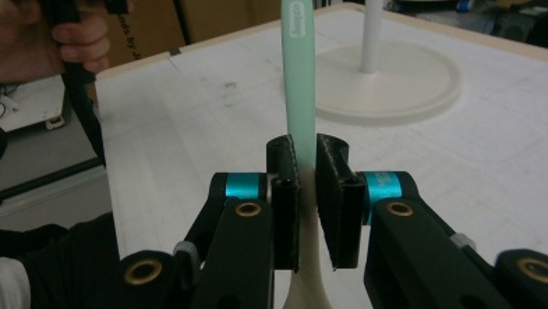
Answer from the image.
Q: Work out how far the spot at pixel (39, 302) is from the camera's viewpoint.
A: 11.9 inches.
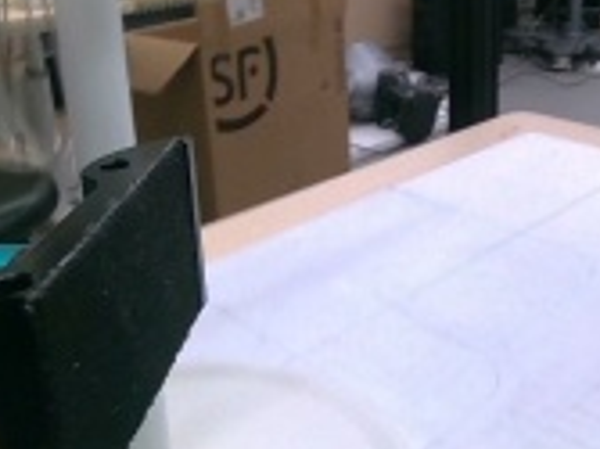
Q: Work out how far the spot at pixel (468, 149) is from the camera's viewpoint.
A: 28.8 inches.
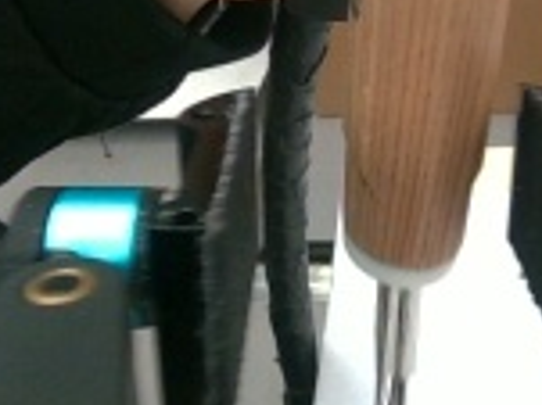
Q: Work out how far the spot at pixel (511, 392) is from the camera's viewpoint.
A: 14.4 inches.
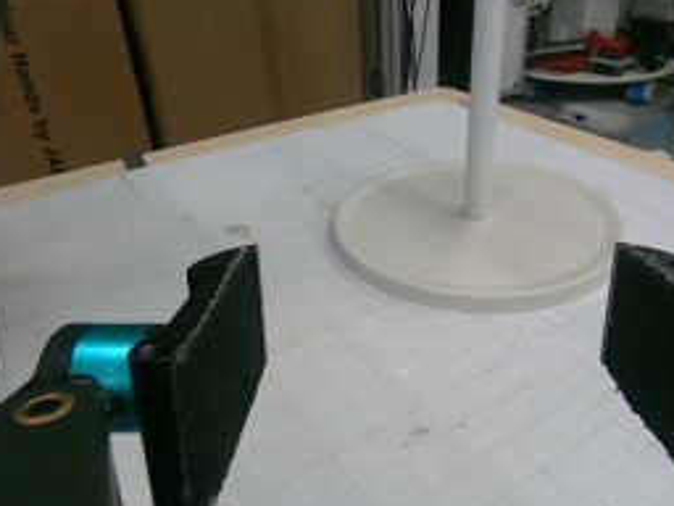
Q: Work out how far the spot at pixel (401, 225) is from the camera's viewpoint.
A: 16.2 inches.
